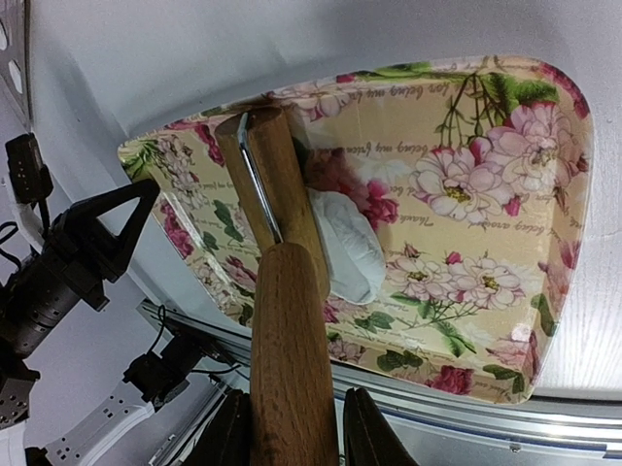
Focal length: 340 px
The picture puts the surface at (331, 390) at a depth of 0.09 m.
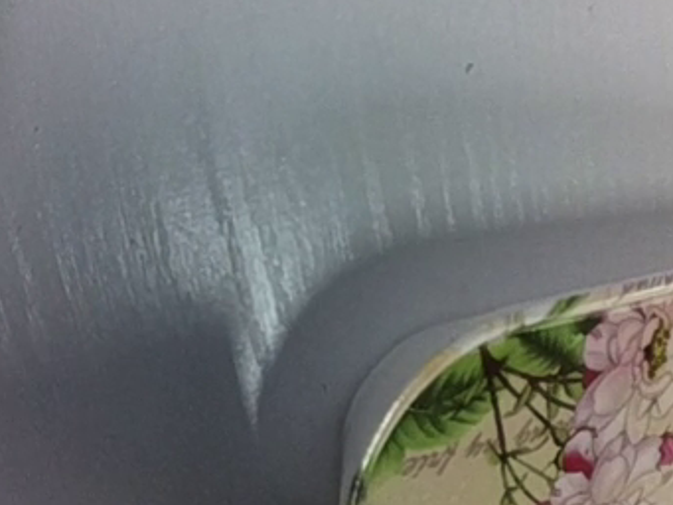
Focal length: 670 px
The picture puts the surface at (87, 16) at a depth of 0.07 m.
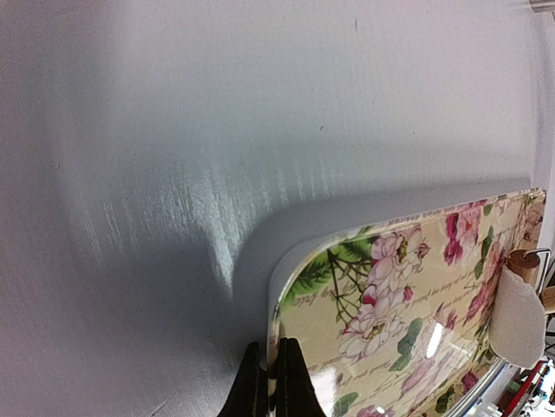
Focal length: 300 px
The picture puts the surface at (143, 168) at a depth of 0.07 m.
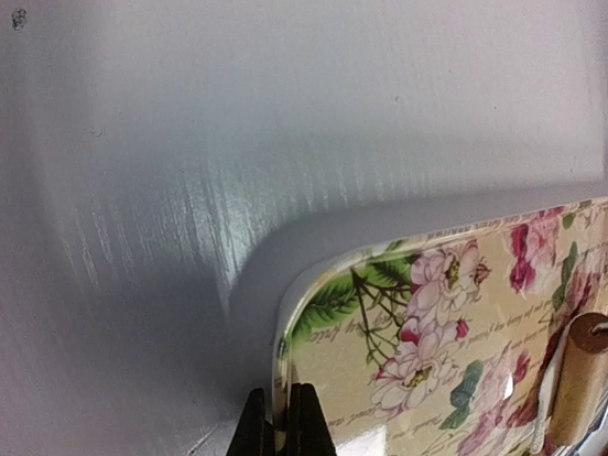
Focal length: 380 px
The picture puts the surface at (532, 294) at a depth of 0.15 m.
